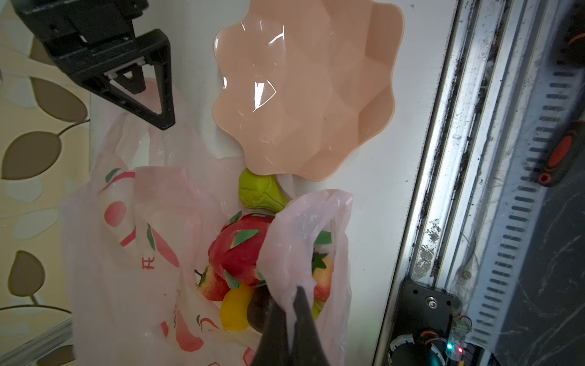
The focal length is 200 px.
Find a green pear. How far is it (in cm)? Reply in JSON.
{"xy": [261, 193], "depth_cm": 30.2}
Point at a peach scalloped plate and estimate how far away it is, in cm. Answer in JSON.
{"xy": [316, 95], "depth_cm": 30.5}
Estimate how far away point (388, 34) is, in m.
0.226
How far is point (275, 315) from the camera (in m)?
0.079
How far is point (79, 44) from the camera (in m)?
0.142
